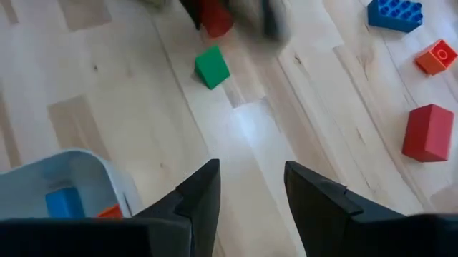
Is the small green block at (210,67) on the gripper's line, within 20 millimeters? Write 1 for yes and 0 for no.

0

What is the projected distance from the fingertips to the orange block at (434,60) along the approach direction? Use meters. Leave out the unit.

0.213

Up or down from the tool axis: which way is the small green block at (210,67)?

up

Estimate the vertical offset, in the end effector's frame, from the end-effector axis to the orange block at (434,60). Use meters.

up 0.035

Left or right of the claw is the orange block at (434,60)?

right

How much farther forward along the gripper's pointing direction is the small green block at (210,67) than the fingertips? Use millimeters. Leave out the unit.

166

